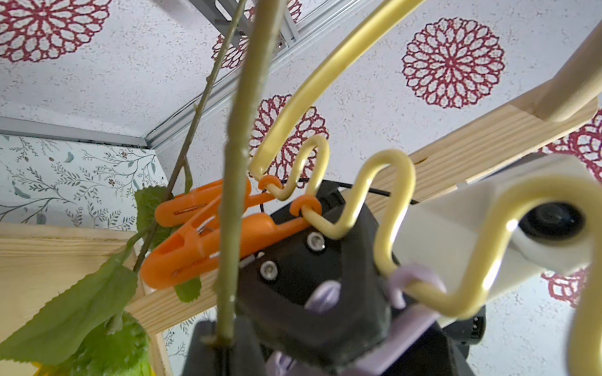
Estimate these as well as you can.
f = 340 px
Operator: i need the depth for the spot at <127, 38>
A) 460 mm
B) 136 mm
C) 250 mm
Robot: A
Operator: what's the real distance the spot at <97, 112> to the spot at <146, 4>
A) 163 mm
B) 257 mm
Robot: B
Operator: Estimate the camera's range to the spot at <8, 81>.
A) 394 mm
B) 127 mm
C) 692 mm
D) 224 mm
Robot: A
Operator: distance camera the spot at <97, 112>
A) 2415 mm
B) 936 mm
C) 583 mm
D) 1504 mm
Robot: C
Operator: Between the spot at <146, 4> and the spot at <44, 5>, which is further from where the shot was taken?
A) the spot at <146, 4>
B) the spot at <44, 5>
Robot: A
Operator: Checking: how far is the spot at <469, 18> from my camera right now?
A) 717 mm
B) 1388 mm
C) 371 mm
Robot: A
